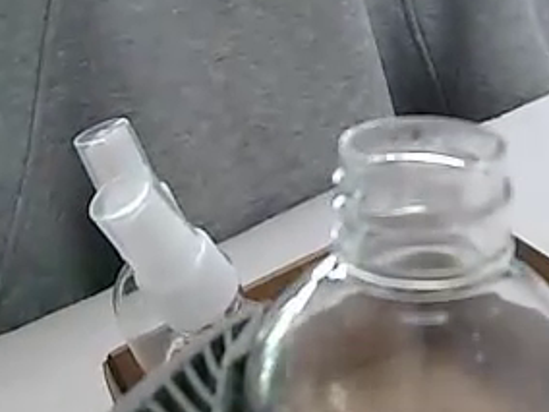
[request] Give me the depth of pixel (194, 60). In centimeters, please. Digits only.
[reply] 48.2
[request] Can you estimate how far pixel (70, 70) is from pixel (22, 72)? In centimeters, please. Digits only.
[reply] 2.4
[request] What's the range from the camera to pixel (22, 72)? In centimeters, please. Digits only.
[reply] 46.7
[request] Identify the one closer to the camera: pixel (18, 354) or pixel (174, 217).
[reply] pixel (174, 217)
